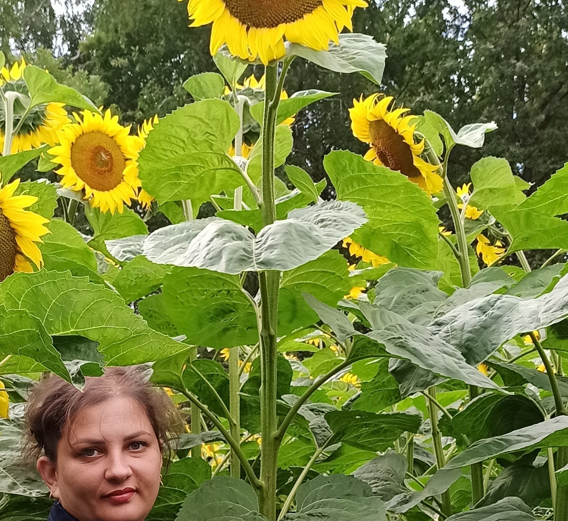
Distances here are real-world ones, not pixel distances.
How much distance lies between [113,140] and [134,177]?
0.28 feet

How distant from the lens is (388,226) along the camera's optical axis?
68.1 inches

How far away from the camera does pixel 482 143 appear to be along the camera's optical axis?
6.76 feet

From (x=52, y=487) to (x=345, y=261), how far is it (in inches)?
20.2

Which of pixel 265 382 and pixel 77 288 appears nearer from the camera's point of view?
pixel 77 288

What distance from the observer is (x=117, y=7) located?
61.6 ft

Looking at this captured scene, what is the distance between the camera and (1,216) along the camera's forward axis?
1382 millimetres

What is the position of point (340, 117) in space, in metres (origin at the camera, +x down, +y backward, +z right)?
(-2.06, -17.51, 0.80)

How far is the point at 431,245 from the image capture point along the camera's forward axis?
1.77m

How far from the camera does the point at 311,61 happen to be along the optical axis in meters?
1.50

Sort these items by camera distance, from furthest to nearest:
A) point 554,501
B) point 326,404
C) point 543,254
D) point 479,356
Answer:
1. point 543,254
2. point 326,404
3. point 554,501
4. point 479,356

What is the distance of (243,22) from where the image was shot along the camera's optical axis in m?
1.58

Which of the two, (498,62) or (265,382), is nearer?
(265,382)

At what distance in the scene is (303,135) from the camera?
17117mm

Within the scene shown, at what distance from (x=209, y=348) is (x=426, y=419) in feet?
2.15

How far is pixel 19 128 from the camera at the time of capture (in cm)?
222

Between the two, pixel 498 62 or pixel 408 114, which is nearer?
pixel 408 114

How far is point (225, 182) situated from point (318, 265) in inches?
8.4

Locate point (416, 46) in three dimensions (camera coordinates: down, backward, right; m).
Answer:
(-3.22, -18.48, 1.99)

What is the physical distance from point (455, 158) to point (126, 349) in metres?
16.7

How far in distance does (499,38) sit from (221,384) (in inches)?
708

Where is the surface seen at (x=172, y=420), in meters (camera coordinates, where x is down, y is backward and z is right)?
(0.24, -1.75, -0.16)

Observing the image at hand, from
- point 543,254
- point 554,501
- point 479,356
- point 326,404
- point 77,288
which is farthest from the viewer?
point 543,254
